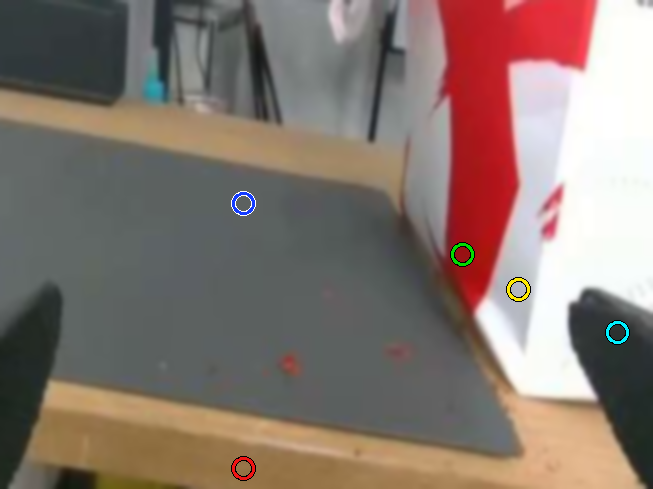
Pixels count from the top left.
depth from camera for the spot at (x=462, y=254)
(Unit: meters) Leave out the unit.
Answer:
0.371
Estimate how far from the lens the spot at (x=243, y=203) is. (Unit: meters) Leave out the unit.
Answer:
0.528
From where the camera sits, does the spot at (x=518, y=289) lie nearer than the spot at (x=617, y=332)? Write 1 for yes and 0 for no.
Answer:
0
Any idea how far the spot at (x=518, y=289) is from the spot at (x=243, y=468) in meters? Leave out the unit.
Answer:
0.166
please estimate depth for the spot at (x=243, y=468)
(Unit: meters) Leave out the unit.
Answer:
0.247
